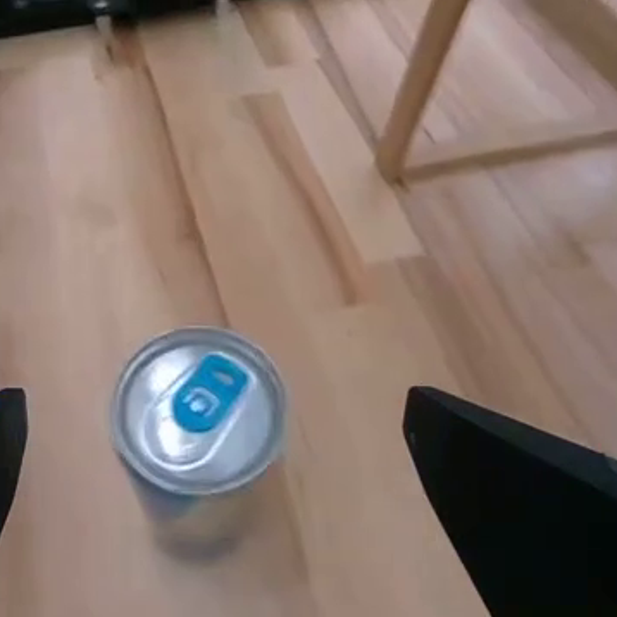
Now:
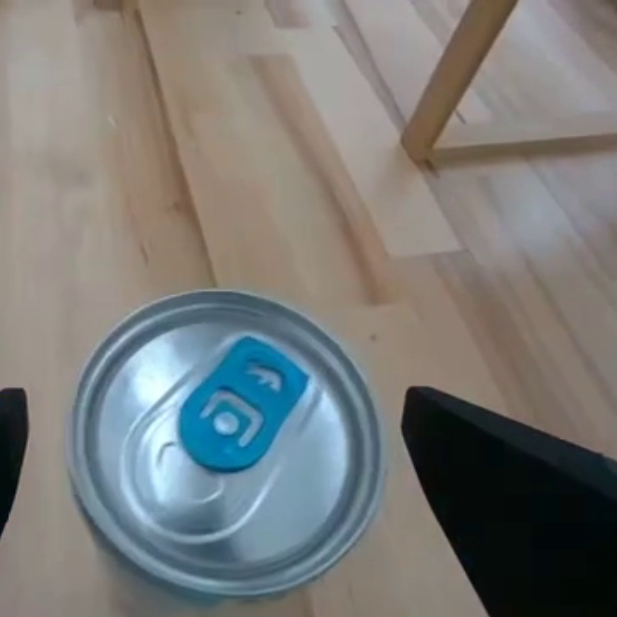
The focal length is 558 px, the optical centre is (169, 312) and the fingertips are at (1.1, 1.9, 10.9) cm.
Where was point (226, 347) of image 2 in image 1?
[200, 361]
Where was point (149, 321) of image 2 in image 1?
[156, 347]
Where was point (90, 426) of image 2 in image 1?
[122, 408]
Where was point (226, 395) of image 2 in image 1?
[199, 389]
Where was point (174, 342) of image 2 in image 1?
[171, 358]
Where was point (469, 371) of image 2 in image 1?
[428, 356]
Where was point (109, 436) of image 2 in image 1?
[133, 414]
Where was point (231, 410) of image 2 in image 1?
[202, 397]
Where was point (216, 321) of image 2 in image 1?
[196, 345]
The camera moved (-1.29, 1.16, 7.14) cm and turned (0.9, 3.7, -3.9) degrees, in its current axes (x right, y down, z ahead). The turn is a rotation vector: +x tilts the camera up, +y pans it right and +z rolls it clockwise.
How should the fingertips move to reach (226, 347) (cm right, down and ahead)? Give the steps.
In image 1: (200, 361)
Lens distortion: small
With the camera's turn undone = (200, 361) rotated by (-0.9, -3.7, 3.9) degrees = (160, 371)
Parallax in x = 160 - 226 = -66 px
Pixels from centre = 160 - 169 = -9 px
Depth = (focal length · move right - pixels from centre · move ahead) / parallax = (558 · (-1.29) - (-9) · 7.14) / (-66) = (-719.82 - (-64.26)) / (-66) = -655.56 / (-66) = 9.9 cm
Right of the camera = (x - centre x) · depth / focal length = (226 - 169) · 9.9 / 558 = 1.0 cm
Down from the camera = (y - centre y) · depth / focal length = (347 - 312) · 9.9 / 558 = 0.6 cm
Offset = (right, down, depth) - fingertips = (1.0, 0.6, 9.9) - (1.1, 1.9, 10.9) = (-0.1, -1.3, -1.0) cm
Would the fingertips close on that exact spot? maybe
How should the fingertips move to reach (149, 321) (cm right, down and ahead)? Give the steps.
In image 1: (156, 347)
Lens distortion: small
With the camera's turn undone = (156, 347) rotated by (-0.9, -3.7, 3.9) degrees = (117, 354)
Parallax in y = 354 - 321 = 33 px
Pixels from centre = 354 - 312 = 42 px
Depth = (focal length · move down - pixels from centre · move ahead) / parallax = (558 · 1.16 - 42 · 7.14) / 33 = (647.28 - 299.88) / 33 = 347.4 / 33 = 10.5 cm
Right of the camera = (x - centre x) · depth / focal length = (149 - 169) · 10.5 / 558 = -0.4 cm
Down from the camera = (y - centre y) · depth / focal length = (321 - 312) · 10.5 / 558 = 0.2 cm
Offset = (right, down, depth) - fingertips = (-0.4, 0.2, 10.5) - (1.1, 1.9, 10.9) = (-1.5, -1.7, -0.4) cm
Would the fingertips close on that exact spot? maybe
